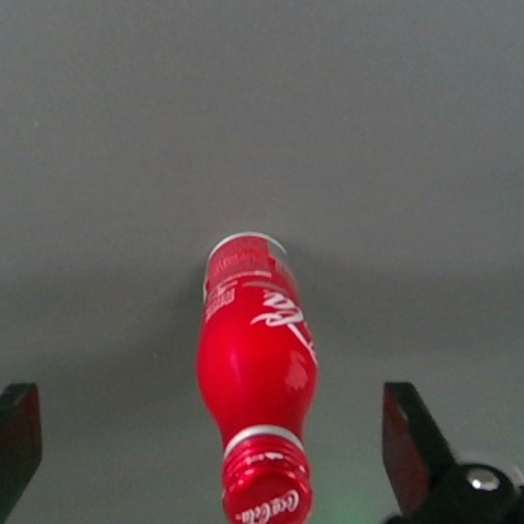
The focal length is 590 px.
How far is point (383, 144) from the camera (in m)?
0.335
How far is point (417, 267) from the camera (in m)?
0.355
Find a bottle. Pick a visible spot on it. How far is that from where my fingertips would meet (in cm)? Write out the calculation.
Where the fingertips would meet: pixel (205, 393), depth ~ 15.5 cm
Bottle: pixel (256, 355), depth ~ 22.5 cm
Ahead = object depth - fingertip depth = 22.5 - 15.5 = 7.0 cm
Right of the fingertips ~ 1.5 cm
Down from the fingertips ~ 0.9 cm
Distance = sqrt(ahead**2 + right**2 + down**2) = sqrt(7.0**2 + 1.5**2 + 0.9**2) = 7.2 cm
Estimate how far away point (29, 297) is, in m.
0.346
